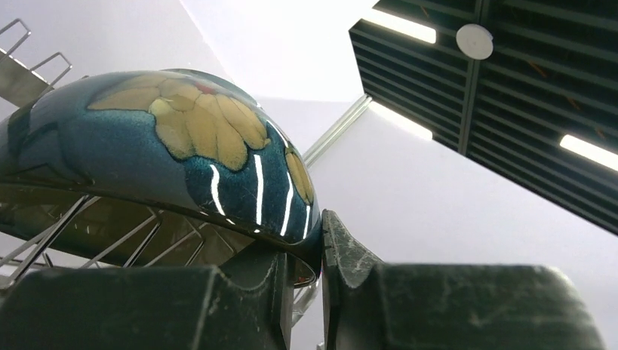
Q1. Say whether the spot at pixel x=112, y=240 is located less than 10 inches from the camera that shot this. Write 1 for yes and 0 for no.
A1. 1

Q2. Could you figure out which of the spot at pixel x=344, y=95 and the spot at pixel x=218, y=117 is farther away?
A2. the spot at pixel x=344, y=95

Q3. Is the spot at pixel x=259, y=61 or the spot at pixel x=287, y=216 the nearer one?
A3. the spot at pixel x=287, y=216

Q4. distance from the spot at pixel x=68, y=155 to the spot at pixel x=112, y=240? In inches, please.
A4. about 4.2 inches

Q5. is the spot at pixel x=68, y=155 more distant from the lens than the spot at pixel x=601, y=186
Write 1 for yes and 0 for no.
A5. 0

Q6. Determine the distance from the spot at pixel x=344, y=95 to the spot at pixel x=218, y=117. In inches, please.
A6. about 42.6 inches

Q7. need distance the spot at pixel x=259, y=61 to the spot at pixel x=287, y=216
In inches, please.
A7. about 31.2 inches

